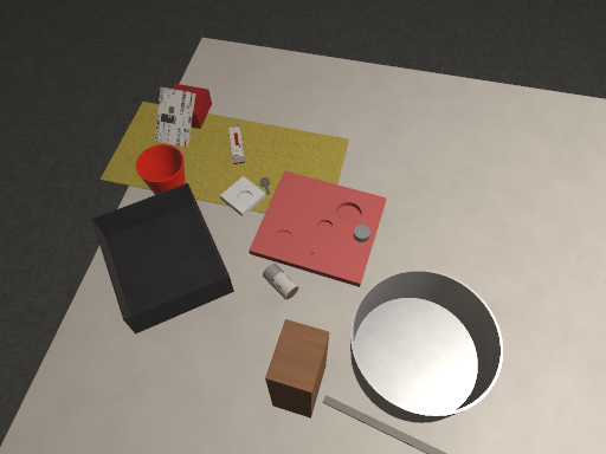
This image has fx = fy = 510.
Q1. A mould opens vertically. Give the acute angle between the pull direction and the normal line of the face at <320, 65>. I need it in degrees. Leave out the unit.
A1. 0

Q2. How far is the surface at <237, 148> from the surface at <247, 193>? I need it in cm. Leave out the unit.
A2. 10

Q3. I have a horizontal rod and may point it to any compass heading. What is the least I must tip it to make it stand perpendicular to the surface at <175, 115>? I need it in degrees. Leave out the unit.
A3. 50

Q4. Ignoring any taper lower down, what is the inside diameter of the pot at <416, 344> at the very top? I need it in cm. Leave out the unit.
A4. 22

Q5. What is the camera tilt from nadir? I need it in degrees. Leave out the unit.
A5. 31

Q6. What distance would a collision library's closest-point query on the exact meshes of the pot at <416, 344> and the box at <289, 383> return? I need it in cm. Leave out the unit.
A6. 4

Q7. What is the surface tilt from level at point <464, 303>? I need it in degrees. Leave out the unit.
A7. 86

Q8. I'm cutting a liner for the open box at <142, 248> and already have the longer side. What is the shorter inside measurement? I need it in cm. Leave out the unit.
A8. 18

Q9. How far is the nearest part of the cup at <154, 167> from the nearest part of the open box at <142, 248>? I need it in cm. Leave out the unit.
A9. 1

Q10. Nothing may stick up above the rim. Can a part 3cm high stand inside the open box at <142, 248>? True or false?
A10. True

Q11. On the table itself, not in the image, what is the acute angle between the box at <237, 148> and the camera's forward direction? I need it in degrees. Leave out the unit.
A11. 9

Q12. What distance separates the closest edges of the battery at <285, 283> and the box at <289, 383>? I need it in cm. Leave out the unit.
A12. 9

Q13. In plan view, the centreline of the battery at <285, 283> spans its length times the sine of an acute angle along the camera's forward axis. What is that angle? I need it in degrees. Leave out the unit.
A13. 48

